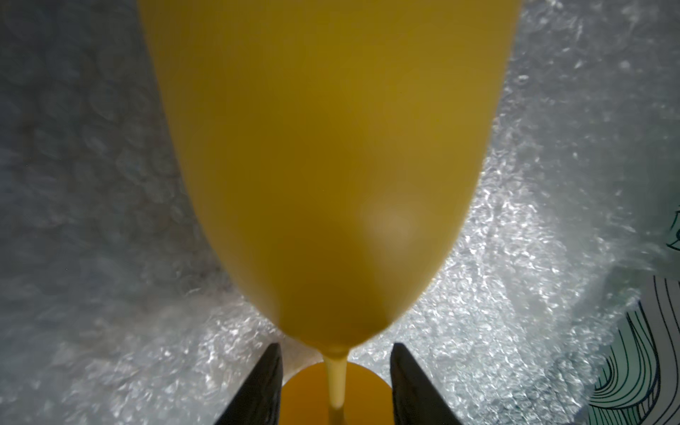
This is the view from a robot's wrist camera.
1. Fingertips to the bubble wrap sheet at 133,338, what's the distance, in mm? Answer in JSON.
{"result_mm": 83}
